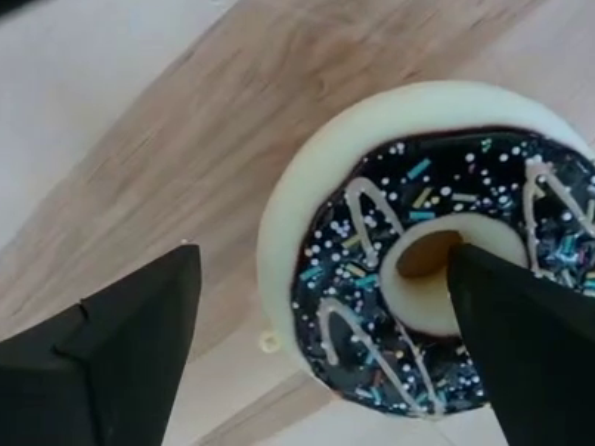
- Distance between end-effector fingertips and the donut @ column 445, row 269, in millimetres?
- 26 mm.
